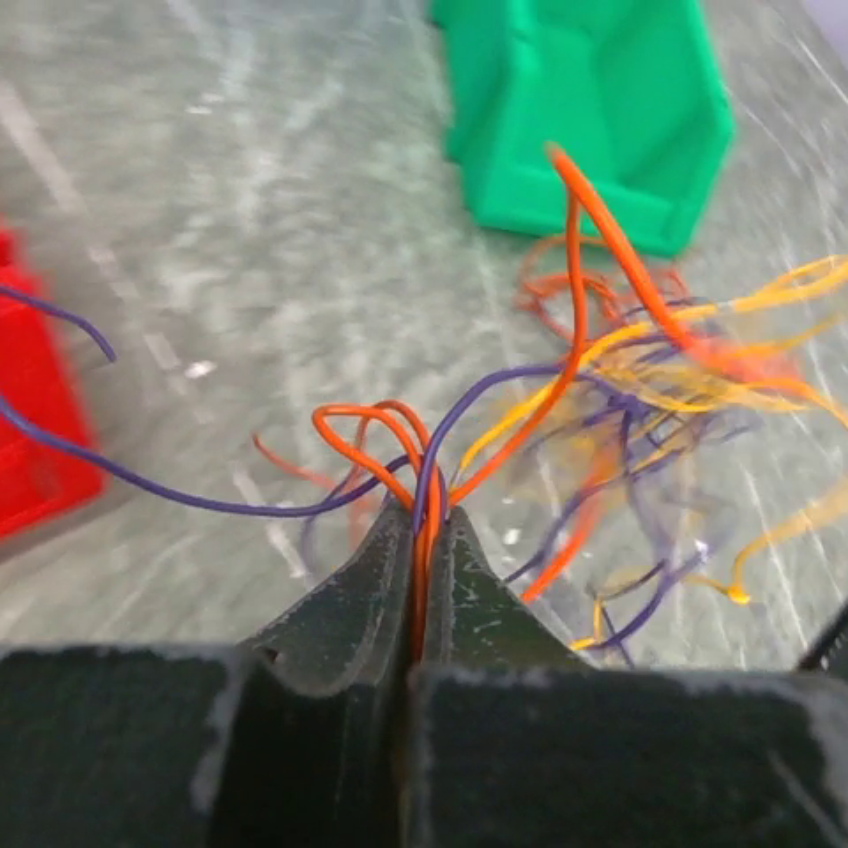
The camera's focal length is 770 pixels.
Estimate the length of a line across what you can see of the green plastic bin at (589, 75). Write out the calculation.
Actual span ≈ 13.5 cm
Edges: (451, 128), (734, 128)
Apparent span = 734 − 451 = 283 px
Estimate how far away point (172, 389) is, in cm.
28.1
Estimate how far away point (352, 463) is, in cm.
30.1
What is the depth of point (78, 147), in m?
0.297
